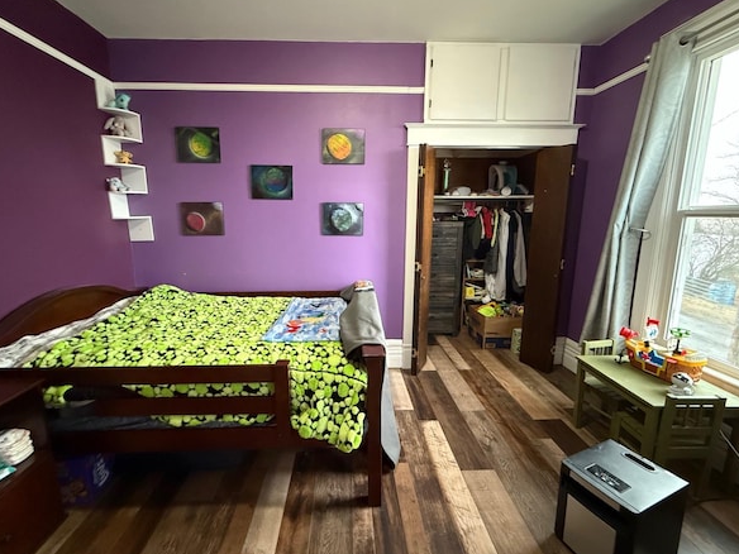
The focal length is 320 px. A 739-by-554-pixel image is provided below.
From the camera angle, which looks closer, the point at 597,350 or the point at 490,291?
the point at 597,350

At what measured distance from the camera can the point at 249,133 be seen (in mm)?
2520

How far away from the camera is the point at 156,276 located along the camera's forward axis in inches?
106

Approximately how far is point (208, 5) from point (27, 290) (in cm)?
202

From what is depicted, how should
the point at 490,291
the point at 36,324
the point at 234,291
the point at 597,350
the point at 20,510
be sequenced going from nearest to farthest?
the point at 20,510, the point at 36,324, the point at 597,350, the point at 234,291, the point at 490,291

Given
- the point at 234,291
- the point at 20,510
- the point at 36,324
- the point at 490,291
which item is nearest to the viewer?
the point at 20,510

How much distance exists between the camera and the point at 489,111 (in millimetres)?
2595

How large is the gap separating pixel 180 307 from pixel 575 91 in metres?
3.44

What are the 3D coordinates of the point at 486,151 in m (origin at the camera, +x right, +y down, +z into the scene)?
(1.32, -1.44, 3.72)

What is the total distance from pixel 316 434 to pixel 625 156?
2.61 metres

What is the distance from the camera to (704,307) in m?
1.94

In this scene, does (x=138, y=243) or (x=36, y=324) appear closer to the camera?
(x=36, y=324)

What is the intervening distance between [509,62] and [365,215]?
5.31 ft

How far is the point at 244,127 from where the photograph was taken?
2.51 metres

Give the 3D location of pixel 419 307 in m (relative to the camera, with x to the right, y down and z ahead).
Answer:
(0.41, 0.26, 2.78)

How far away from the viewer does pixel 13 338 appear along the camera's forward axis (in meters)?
1.58

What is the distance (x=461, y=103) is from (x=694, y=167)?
152 cm

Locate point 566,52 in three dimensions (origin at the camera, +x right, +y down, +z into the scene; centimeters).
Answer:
(153, -176, 255)

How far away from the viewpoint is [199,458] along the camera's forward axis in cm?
174

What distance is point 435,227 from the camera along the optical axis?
347cm

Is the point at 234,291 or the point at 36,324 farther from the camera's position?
the point at 234,291

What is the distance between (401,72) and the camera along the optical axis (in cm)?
253

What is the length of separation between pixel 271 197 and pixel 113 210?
1164 millimetres
